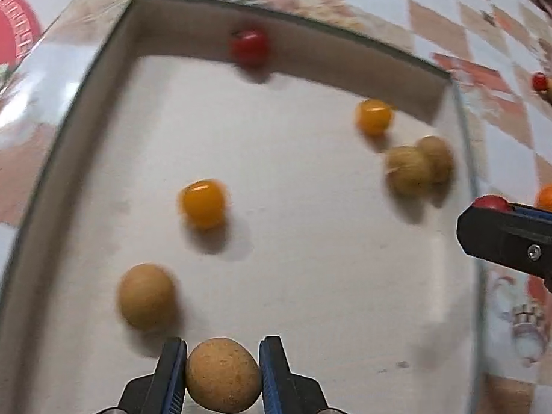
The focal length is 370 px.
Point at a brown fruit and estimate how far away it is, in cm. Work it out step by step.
Position in the image: (224, 383)
Edge pixels: (223, 337), (223, 413)
Size in pixels = 413 - 337 = 76 px
Actual size ≈ 2.4 cm
Distance = focal length · actual size / size in pixels = 370 · 2.4 / 76 = 11.7 cm
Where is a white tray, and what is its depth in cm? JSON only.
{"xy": [365, 282], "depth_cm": 17.4}
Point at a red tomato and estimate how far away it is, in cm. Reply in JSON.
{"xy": [251, 43], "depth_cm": 19.2}
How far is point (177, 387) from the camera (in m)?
0.10
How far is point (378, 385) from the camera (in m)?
0.16
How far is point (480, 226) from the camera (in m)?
0.11
